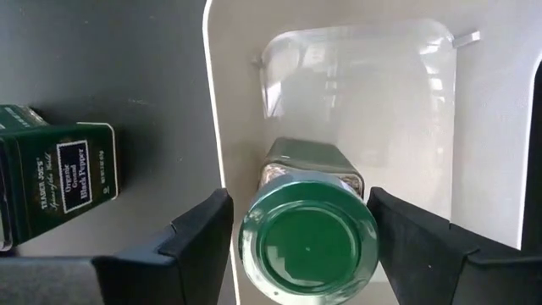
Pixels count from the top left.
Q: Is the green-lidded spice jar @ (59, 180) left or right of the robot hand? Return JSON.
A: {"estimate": "left"}
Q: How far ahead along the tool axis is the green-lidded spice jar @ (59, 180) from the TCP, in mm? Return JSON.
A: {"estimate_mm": 47}
